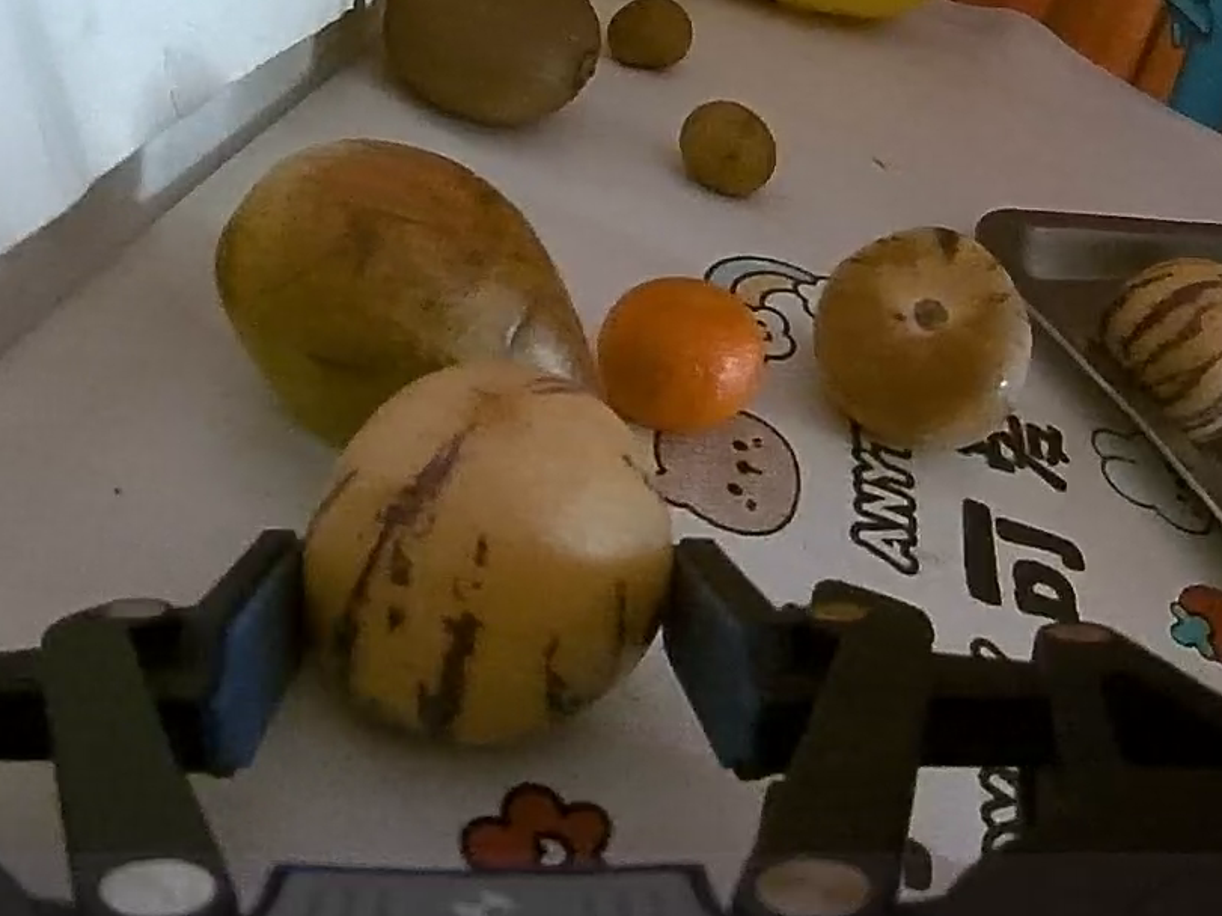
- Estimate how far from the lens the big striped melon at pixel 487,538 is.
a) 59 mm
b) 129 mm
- b
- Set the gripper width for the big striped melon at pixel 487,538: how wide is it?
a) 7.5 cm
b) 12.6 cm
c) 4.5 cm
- c
